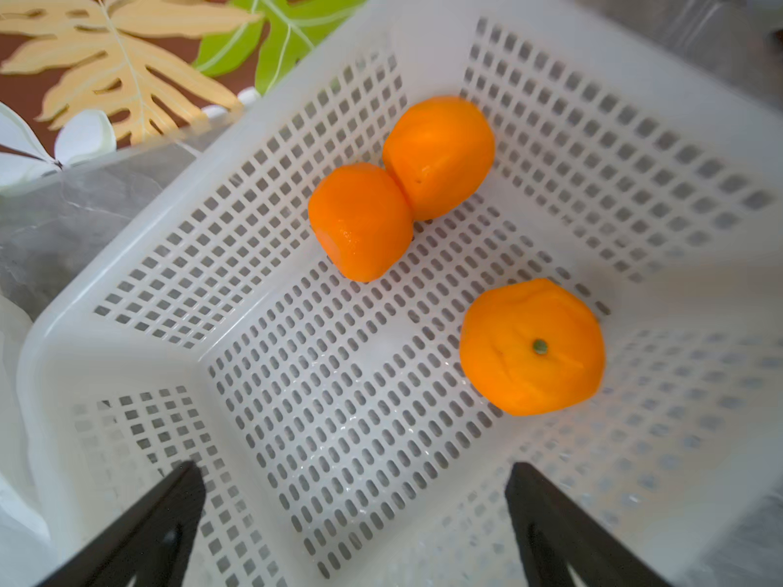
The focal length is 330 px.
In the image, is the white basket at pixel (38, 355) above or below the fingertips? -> Above.
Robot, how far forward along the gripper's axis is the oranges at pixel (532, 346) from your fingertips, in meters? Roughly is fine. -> 0.09 m.
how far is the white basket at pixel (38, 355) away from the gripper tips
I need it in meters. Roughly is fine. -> 0.21 m.
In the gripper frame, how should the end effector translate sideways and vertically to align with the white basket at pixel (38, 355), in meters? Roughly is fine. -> Left by 0.18 m; down by 0.03 m.
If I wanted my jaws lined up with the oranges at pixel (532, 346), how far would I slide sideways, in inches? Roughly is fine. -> Right by 4 in.
